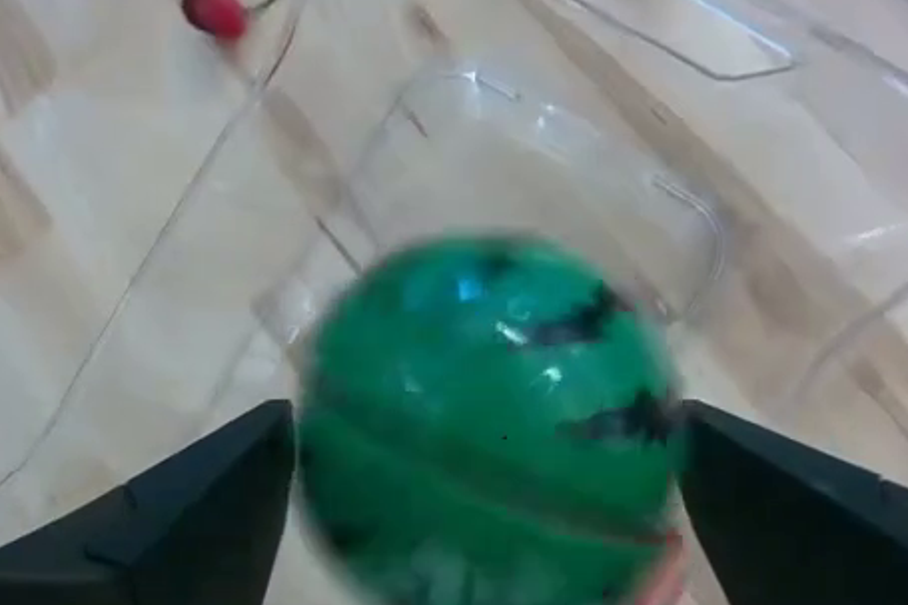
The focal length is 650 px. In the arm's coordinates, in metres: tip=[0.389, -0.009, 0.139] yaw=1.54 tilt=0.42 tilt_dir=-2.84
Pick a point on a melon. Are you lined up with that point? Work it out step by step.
Melon: pixel (489, 436)
Where the gripper would land: (502, 427)
Offset right in the picture ≈ -0.001 m
Offset up in the picture ≈ 0.002 m
Picture right, in the arm's axes = (cos(yaw), sin(yaw)) = (cos(1.54), sin(1.54)) = (0.031, 1.000)
Picture up, in the arm's axes = (-sin(yaw), cos(yaw)) = (-1.000, 0.031)
Move = offset right * picture right + offset up * picture up = -0.001 * (0.031, 1.000) + 0.002 * (-1.000, 0.031) = (-0.002, -0.001) m
Goal = tip + move = (0.389, -0.009) + (-0.002, -0.001) = (0.387, -0.010) m
Length of the move = sqrt((-0.002)^2 + (-0.001)^2) = 0.002 m
Lined up (within 0.02 m)? 0.002 < 0.02, so yes
